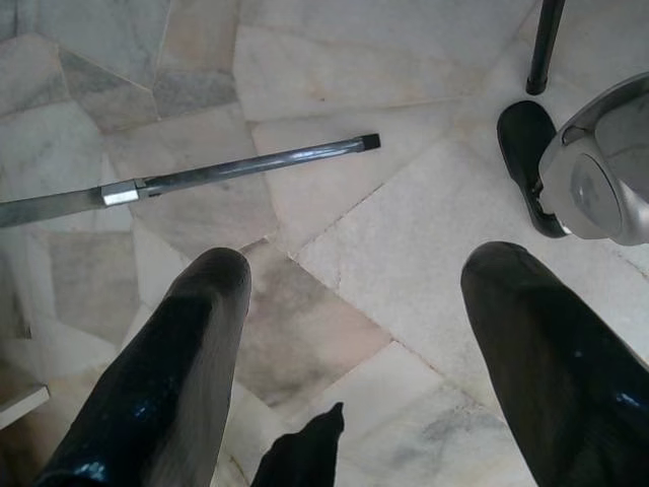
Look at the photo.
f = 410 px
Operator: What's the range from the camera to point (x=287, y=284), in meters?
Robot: It's 0.724 meters away.
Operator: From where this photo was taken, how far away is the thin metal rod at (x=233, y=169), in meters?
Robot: Looks like 0.492 meters.
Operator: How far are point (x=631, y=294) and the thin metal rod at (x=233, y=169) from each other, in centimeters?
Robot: Roughly 56.1 centimeters.
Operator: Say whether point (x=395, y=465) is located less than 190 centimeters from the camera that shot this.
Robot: yes
